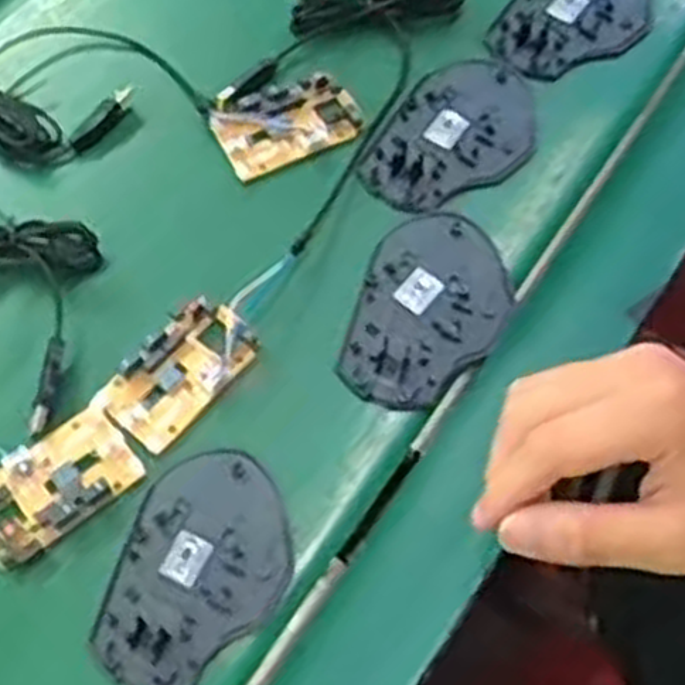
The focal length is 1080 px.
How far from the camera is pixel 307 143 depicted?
587 millimetres

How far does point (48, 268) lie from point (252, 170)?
123 millimetres

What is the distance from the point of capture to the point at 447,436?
524 millimetres

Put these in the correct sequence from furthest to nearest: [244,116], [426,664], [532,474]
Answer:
[244,116]
[426,664]
[532,474]

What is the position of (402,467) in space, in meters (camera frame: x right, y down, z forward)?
(0.027, 0.058, 0.520)

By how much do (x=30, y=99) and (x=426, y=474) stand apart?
1.003 feet

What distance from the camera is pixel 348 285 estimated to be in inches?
21.67

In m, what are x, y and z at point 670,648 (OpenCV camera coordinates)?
(0.199, 0.187, 0.703)

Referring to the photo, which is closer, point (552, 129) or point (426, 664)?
point (426, 664)

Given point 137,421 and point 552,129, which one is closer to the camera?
point 137,421

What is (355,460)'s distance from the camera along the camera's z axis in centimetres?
51.5

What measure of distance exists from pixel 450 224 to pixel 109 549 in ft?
0.781

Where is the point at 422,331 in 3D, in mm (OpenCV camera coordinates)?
(39, -6, 541)

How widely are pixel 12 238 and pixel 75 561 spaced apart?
17.1 centimetres

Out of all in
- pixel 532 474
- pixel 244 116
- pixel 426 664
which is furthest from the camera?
pixel 244 116

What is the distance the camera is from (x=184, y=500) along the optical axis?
0.500m

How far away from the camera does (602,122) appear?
2.005 feet

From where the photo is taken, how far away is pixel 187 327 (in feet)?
1.759

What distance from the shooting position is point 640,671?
71.2 cm

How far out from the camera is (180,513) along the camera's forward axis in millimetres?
498

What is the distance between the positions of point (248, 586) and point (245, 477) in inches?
1.99

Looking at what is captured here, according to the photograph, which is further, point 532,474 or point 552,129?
point 552,129

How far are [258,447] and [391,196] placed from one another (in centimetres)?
15.7
